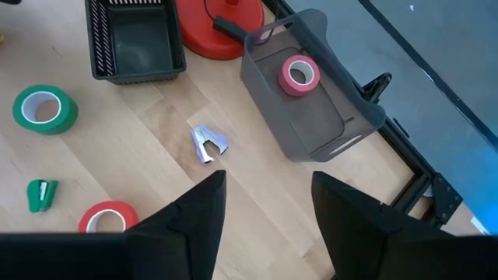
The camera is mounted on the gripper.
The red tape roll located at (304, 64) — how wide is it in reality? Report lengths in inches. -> approx. 2.6 inches
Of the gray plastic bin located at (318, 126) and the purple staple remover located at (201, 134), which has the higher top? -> the gray plastic bin
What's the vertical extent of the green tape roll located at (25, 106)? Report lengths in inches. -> approx. 1.1 inches
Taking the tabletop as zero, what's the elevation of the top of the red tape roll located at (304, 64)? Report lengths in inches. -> approx. 1.2 inches
